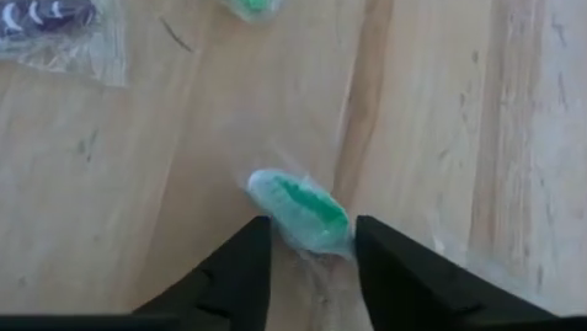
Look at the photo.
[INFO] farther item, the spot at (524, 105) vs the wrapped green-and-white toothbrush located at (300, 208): the spot at (524, 105)
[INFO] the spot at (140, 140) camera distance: 9.8 centimetres
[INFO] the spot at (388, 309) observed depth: 8.3 centimetres
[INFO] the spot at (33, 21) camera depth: 9.4 centimetres
